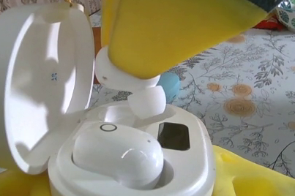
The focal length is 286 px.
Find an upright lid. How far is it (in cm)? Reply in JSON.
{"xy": [34, 90], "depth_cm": 7.9}
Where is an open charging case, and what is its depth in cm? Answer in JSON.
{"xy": [135, 187], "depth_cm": 5.7}
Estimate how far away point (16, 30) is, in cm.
5.6
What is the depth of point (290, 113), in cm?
35.0
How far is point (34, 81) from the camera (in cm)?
7.9
